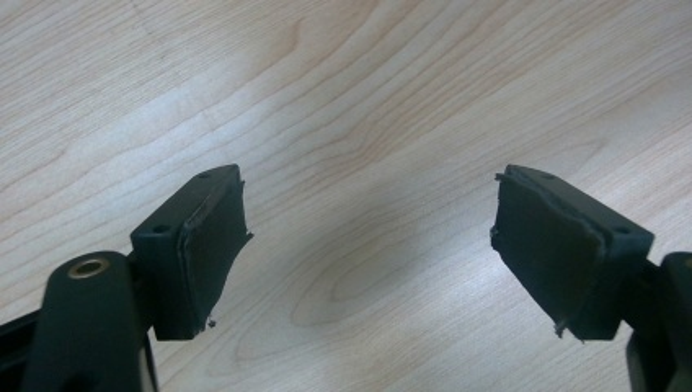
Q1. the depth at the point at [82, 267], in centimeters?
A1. 6.9 cm

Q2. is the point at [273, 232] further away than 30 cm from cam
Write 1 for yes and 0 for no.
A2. 0

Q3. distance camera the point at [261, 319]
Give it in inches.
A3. 6.4 in

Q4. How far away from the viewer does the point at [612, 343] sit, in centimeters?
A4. 16.1 cm

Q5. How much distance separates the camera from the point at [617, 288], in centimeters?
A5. 7.0 cm

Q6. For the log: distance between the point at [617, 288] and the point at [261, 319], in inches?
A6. 5.4 in

